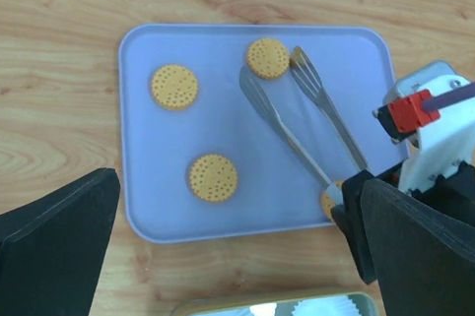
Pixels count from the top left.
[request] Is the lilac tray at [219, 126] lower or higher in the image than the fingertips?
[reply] Higher.
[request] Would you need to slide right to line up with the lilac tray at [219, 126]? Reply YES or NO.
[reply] NO.
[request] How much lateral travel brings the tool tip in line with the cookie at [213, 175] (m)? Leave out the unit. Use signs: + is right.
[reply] -0.029
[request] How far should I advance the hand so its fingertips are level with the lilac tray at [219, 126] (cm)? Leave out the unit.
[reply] 20.3
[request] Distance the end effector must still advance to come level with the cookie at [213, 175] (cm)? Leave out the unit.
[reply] 15.2
